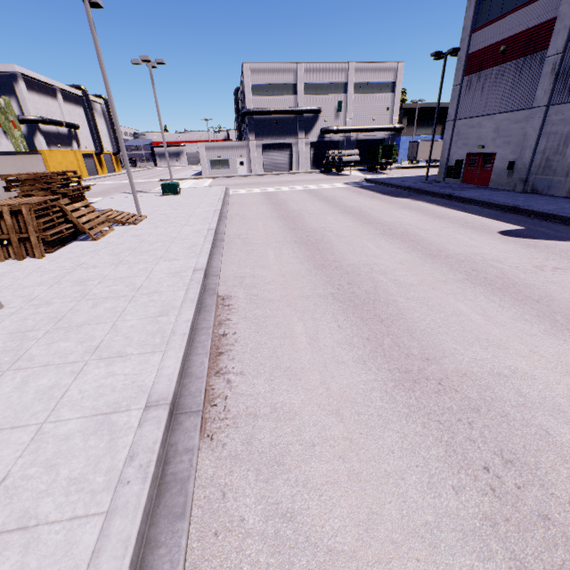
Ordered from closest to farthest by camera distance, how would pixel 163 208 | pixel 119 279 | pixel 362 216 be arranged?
pixel 119 279, pixel 362 216, pixel 163 208

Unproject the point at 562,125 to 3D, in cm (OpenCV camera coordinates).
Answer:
(1599, -921, 1642)

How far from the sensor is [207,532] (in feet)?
9.11

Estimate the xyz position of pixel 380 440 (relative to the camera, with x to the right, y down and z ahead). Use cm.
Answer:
(120, 195, 357)

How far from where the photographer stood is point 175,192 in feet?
81.3

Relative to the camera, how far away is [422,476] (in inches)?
124

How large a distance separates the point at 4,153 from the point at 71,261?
15.2 meters

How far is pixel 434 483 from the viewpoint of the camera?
10.2 feet

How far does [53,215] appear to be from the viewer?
10977mm

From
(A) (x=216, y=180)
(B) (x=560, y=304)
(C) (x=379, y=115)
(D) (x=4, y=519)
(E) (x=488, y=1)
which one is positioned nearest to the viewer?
(D) (x=4, y=519)

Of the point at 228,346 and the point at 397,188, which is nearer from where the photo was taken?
the point at 228,346

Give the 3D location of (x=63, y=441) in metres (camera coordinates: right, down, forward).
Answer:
(-2.67, 1.89, 3.44)

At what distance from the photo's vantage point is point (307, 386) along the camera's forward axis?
4445mm

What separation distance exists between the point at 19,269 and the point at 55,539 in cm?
961

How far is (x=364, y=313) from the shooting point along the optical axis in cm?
635

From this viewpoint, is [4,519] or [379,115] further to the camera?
[379,115]

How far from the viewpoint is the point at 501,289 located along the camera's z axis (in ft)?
23.2

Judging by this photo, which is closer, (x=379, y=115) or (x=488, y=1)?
(x=488, y=1)

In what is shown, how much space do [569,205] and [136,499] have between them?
20.7m

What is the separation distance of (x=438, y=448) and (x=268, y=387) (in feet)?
7.77

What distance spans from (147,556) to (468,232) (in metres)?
13.5

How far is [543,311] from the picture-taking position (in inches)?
241

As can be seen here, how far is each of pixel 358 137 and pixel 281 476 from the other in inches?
2111
